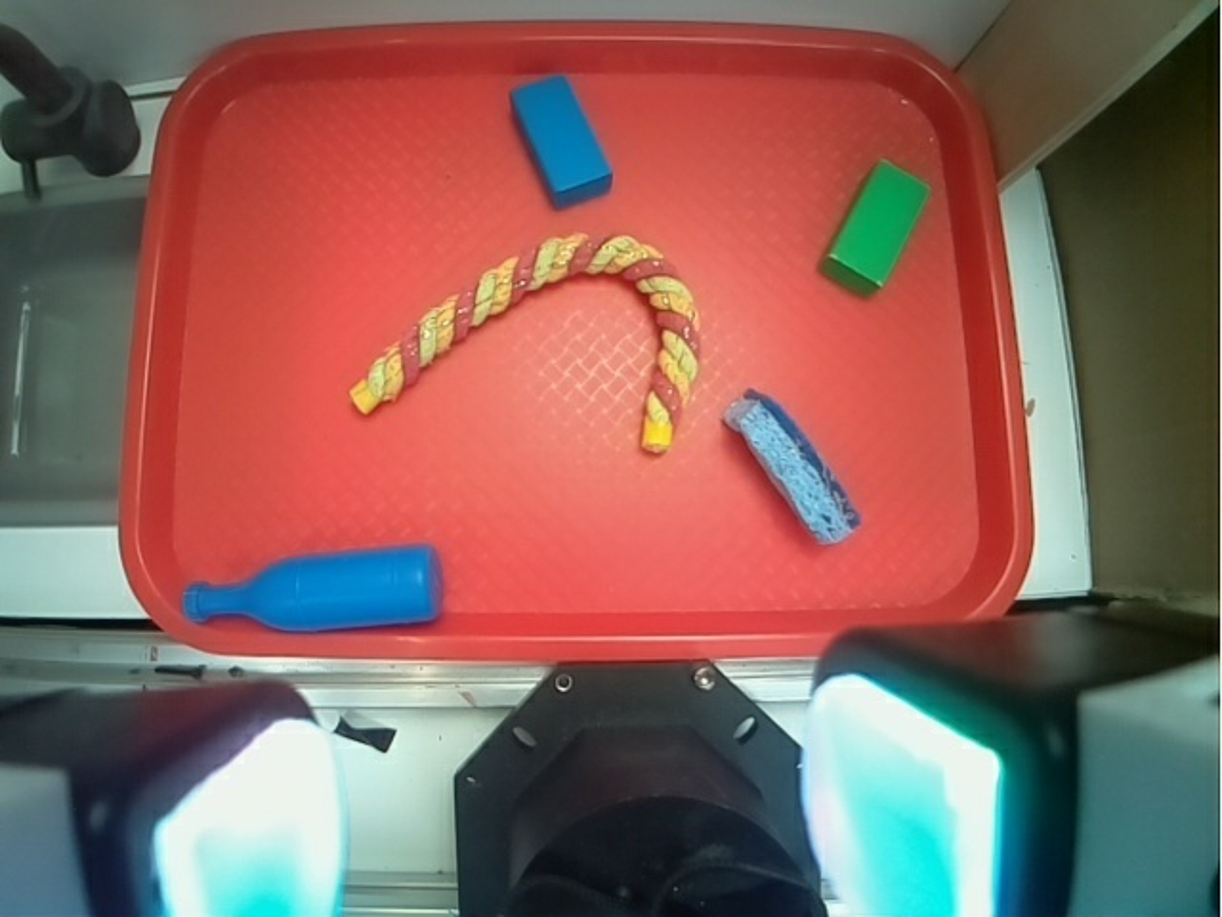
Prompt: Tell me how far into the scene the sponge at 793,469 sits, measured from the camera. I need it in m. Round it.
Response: 0.27 metres.

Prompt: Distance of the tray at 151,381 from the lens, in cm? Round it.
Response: 29 centimetres.

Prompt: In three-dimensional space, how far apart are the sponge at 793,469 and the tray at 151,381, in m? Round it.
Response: 0.30 metres.

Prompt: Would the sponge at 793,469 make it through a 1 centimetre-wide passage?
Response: No.

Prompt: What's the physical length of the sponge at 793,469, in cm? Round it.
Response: 7 centimetres.

